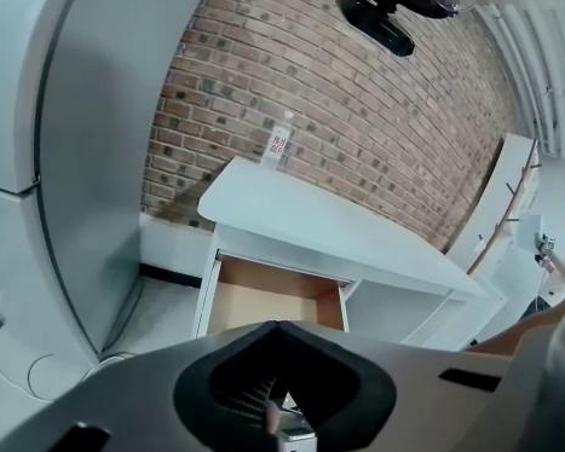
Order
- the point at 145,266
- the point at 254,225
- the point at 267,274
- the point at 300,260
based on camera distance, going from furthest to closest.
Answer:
the point at 145,266 → the point at 267,274 → the point at 300,260 → the point at 254,225

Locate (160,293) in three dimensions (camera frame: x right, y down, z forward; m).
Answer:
(-0.618, 0.338, 0.782)

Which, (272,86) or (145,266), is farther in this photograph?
(145,266)

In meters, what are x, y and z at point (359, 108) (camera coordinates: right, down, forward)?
(0.341, -0.519, 0.702)

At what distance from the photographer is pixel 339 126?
28.63 inches

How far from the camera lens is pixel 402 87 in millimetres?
678

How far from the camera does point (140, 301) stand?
691 millimetres

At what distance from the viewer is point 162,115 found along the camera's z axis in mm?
567

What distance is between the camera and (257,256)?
0.30m

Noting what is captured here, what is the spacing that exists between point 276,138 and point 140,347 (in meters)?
0.98

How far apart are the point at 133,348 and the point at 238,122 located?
1.00 m

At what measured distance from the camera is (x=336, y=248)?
0.854 feet

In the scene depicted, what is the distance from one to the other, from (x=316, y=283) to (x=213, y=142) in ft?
2.09

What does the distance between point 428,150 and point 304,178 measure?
2.523 ft

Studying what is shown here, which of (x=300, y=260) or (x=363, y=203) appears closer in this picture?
(x=300, y=260)

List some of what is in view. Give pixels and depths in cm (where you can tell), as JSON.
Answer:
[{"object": "open drawer", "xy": [276, 295], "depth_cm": 42.6}, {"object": "tall white cabinet", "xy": [44, 120]}, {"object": "brick wall", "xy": [369, 106], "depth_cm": 70.4}]

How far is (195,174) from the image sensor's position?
2.308 ft

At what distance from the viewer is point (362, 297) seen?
1.421 ft
